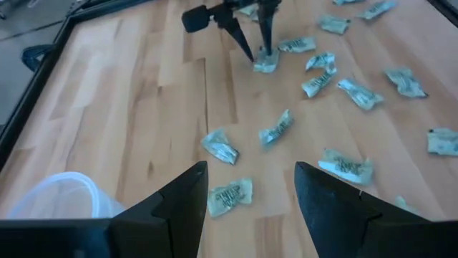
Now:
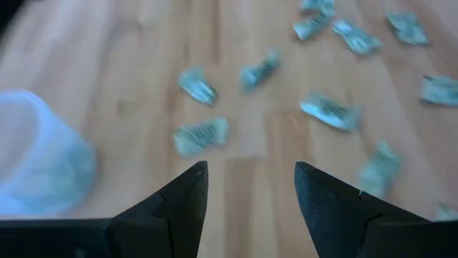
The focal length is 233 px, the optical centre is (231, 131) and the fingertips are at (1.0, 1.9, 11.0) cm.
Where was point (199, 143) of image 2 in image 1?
[227, 203]
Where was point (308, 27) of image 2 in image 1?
[315, 86]
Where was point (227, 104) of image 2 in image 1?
[249, 163]
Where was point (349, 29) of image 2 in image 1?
[352, 86]
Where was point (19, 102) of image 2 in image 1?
[66, 182]
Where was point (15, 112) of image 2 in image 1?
[63, 190]
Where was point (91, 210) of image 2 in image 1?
out of view
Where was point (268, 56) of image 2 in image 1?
[281, 115]
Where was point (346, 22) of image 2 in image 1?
[348, 80]
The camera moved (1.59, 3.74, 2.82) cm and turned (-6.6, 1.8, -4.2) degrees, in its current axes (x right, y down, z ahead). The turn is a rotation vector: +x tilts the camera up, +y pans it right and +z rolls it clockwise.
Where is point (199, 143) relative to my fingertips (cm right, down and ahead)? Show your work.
Same point in image 1: (227, 203)
Lens distortion: small
With the camera's turn undone = (227, 203) rotated by (6.6, -1.8, 4.2) degrees = (216, 174)
Parallax in y = 174 - 143 = 31 px
Pixels from centre = 174 - 131 = 43 px
Depth = (focal length * move down - pixels from centre * move ahead) / parallax = (233 * 3.74 - 43 * 2.82) / 31 = (871.42 - 121.26) / 31 = 750.16 / 31 = 24.2 cm
Right of the camera = (x - centre x) * depth / focal length = (199 - 231) * 24.2 / 233 = -3.3 cm
Down from the camera = (y - centre y) * depth / focal length = (143 - 131) * 24.2 / 233 = 1.2 cm
From the fingertips = (right, down, depth) - fingertips = (-3.3, 1.2, 24.2) - (1.0, 1.9, 11.0) = (-4.3, -0.7, 13.2) cm
Between the fingers? no
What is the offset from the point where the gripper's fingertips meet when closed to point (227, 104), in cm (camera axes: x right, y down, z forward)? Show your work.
Same point in image 1: (249, 163)
Lens distortion: small
With the camera's turn undone = (249, 163) rotated by (6.6, -1.8, 4.2) degrees = (240, 137)
Parallax in y = 137 - 104 = 33 px
Pixels from centre = 137 - 131 = 6 px
Depth = (focal length * move down - pixels from centre * move ahead) / parallax = (233 * 3.74 - 6 * 2.82) / 33 = (871.42 - 16.92) / 33 = 854.5 / 33 = 25.9 cm
Right of the camera = (x - centre x) * depth / focal length = (227 - 231) * 25.9 / 233 = -0.4 cm
Down from the camera = (y - centre y) * depth / focal length = (104 - 131) * 25.9 / 233 = -3.0 cm
From the fingertips = (right, down, depth) - fingertips = (-0.4, -3.0, 25.9) - (1.0, 1.9, 11.0) = (-1.4, -4.9, 14.9) cm
Between the fingers? no
